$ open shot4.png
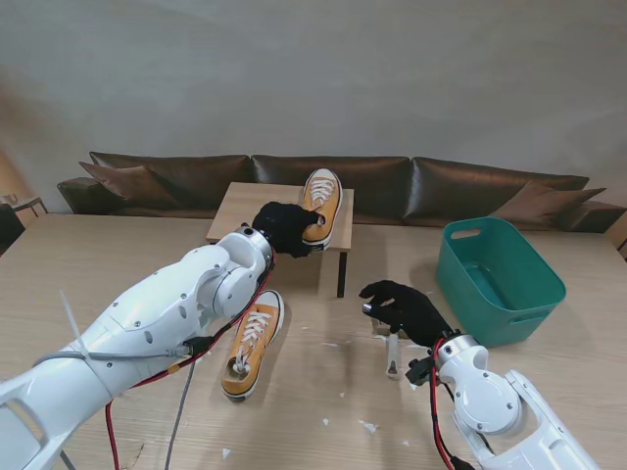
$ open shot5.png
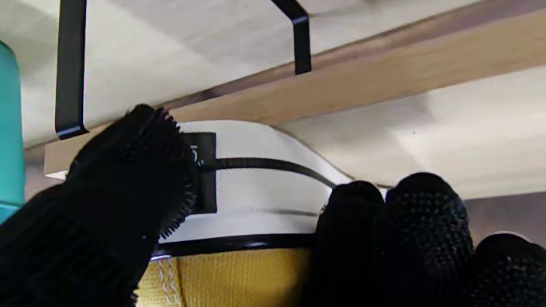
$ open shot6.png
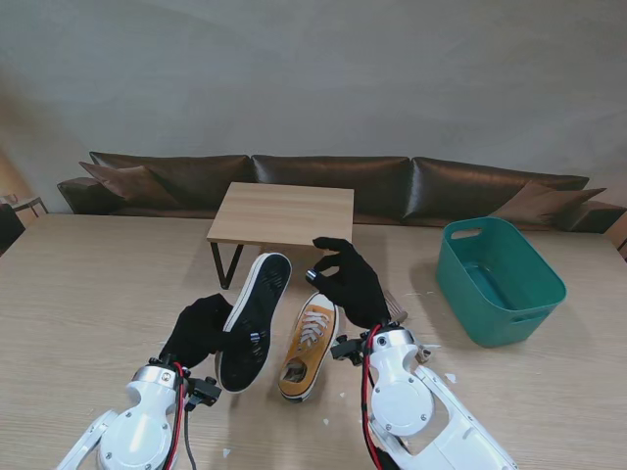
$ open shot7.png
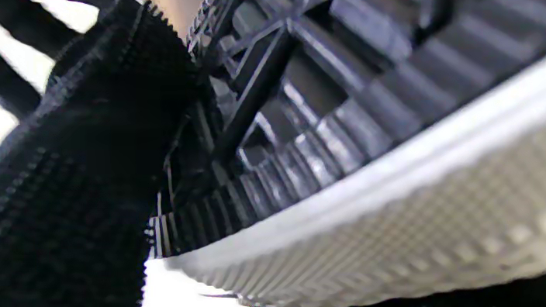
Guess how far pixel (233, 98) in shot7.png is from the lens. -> 8.4 cm
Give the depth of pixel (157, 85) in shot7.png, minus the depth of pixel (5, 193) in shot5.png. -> -26.6 cm
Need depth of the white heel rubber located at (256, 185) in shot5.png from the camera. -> 11.4 cm
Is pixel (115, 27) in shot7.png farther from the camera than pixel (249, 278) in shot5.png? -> Nope
